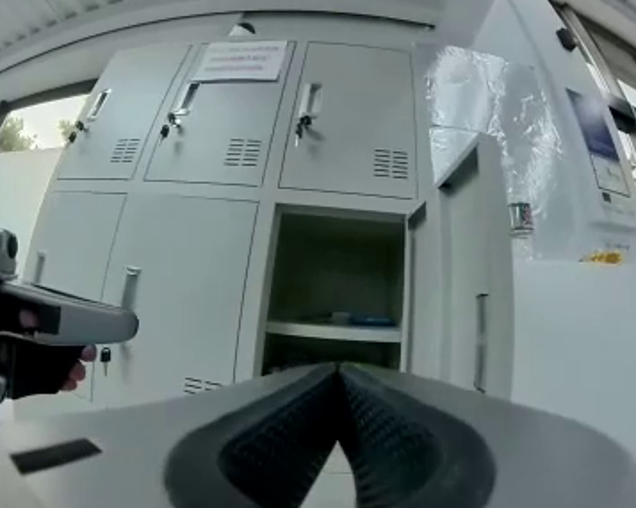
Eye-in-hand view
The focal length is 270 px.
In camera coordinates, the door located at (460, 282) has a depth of 27.3 centimeters.
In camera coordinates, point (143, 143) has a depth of 50.1 centimeters.
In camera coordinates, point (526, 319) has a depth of 33.7 centimeters.
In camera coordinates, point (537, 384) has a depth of 31.8 centimeters.
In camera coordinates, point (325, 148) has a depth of 48.3 centimeters.
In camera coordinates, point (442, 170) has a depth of 49.9 centimeters.
